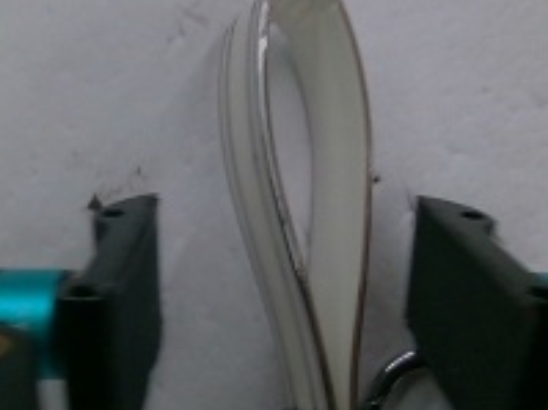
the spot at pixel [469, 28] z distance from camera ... 5 inches
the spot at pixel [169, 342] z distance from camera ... 4 inches
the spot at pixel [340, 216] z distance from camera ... 4 inches
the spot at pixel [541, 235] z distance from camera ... 5 inches
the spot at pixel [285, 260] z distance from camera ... 4 inches
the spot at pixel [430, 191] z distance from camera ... 5 inches
